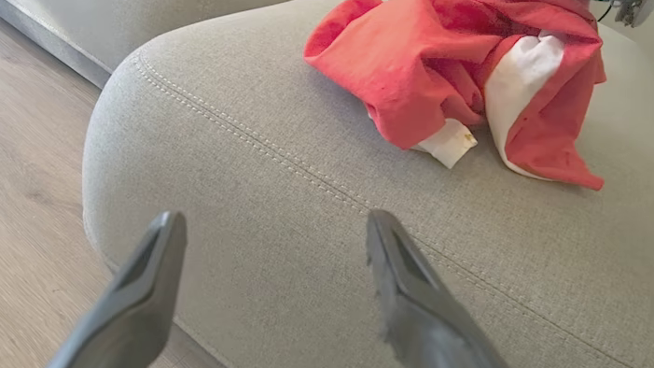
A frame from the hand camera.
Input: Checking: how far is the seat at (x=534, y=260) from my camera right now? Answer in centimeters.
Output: Roughly 30.2 cm from the viewpoint.
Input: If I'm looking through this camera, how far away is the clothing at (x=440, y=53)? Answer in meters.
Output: Its depth is about 0.290 m.
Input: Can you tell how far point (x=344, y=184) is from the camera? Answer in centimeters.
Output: 31.9 cm or so.
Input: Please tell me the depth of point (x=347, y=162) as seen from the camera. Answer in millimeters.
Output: I'd say 327 mm.
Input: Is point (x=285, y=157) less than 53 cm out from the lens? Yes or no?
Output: Yes
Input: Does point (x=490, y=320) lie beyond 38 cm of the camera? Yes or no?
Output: No
